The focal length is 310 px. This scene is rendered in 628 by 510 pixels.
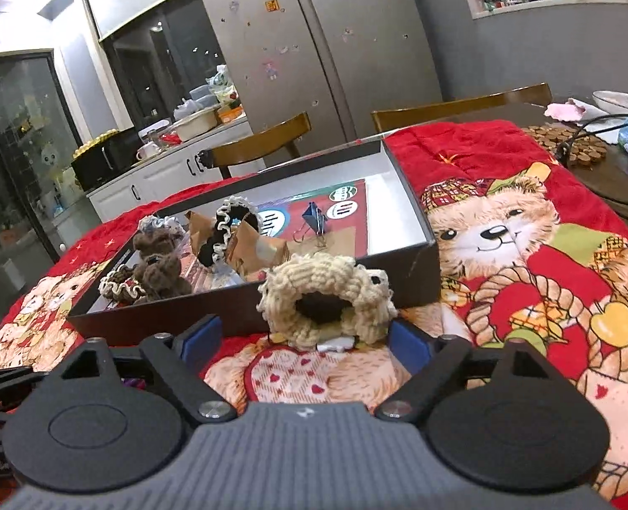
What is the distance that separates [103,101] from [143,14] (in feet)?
2.503

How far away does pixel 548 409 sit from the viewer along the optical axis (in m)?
0.046

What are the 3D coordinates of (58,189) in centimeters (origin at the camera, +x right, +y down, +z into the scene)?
(-201.5, -49.7, 180.7)

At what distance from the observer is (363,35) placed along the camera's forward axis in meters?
1.127

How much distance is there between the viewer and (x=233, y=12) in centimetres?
103.6

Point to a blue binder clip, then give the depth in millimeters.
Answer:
(314, 220), 260 millimeters

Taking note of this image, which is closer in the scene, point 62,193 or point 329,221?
point 329,221

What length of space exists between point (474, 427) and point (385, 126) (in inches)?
25.87

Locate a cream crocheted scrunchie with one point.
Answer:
[327, 303]

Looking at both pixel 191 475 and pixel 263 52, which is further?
pixel 263 52

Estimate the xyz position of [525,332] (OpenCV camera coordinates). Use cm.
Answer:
(11.0, 4.1, 13.2)

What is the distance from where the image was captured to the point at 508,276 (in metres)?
0.166

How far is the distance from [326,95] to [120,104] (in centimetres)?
173.6

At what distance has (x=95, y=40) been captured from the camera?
1.527 metres

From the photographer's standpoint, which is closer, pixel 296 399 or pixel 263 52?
pixel 296 399

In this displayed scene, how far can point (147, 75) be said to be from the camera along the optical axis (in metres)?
1.845

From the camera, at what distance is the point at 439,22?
1047mm

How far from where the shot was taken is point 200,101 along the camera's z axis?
6.009 feet

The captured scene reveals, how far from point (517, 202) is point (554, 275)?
0.089 meters
